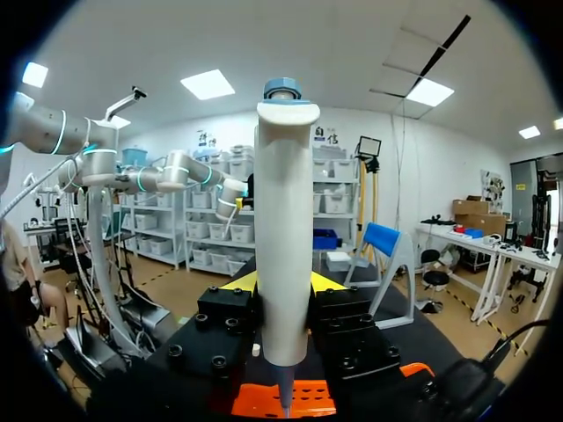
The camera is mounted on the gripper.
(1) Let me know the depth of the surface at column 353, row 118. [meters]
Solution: 2.62 metres
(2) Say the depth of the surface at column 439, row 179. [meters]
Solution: 2.43 metres
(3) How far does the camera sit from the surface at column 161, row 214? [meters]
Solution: 3.02 metres
